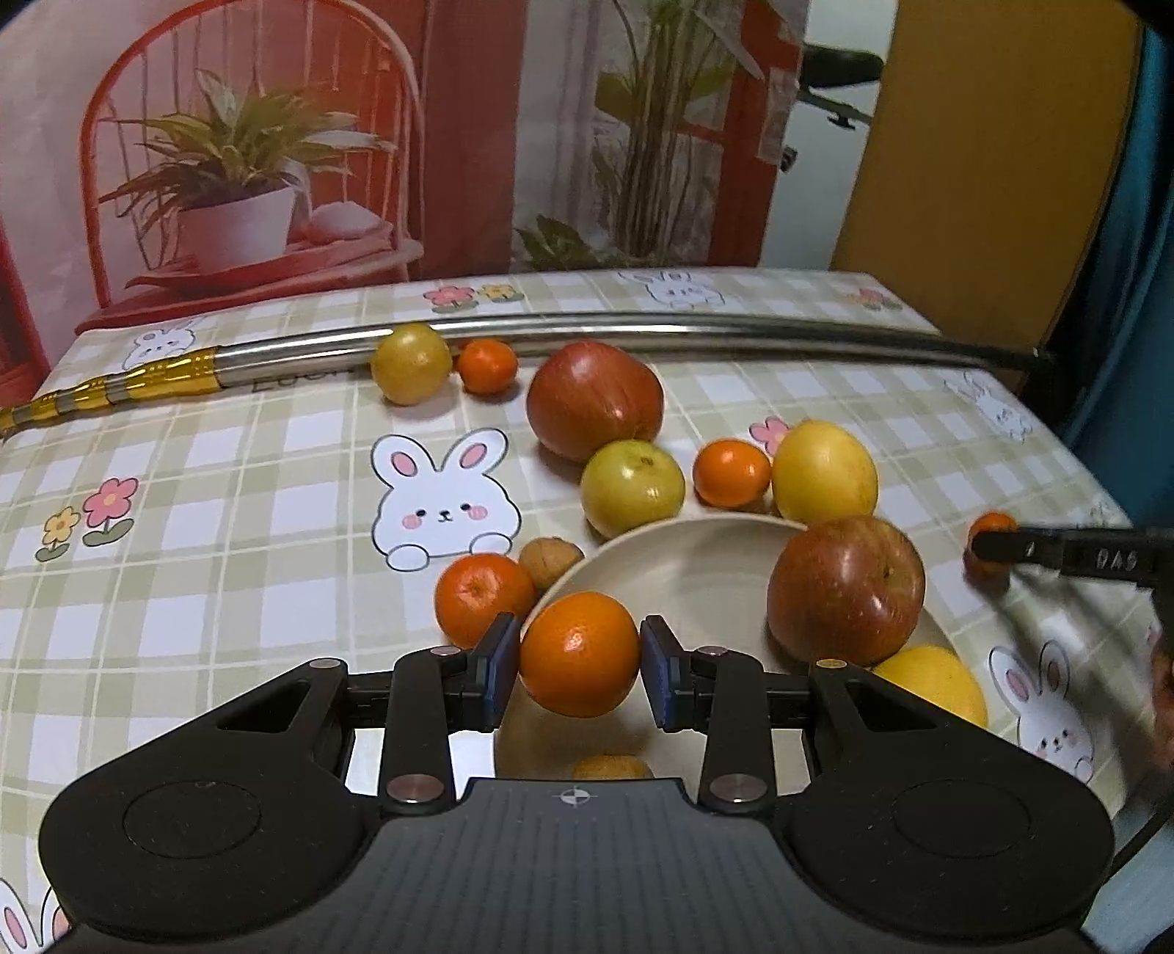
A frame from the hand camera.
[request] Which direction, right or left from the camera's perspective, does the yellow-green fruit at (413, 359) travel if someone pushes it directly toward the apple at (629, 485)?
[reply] right
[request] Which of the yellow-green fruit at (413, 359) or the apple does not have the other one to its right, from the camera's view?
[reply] the apple
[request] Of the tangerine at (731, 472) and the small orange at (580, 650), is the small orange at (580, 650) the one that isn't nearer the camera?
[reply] no
